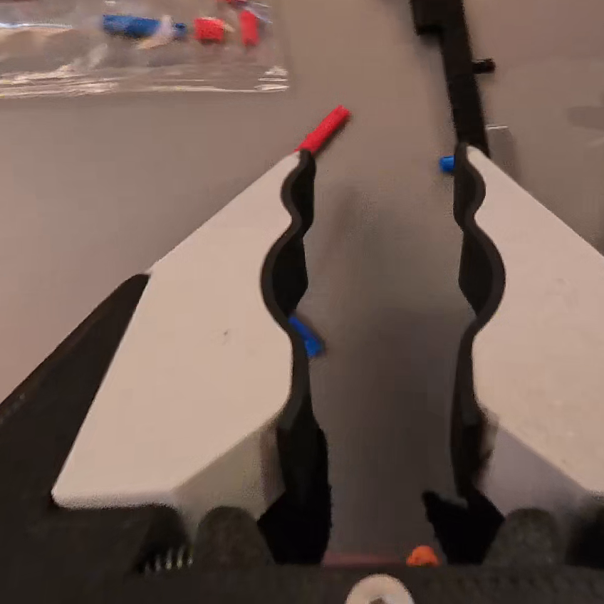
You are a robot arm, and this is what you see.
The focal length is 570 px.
> Which of these two is further from the camera: the spot at (226,469), the spot at (557,187)?
the spot at (557,187)
> Distance of the spot at (219,402) from camera < 50 mm?
nope
> At what distance from the camera does the spot at (396,298) appear?
178 mm
> How far away does the spot at (521,408) sit from the point where this was shot?
71 mm
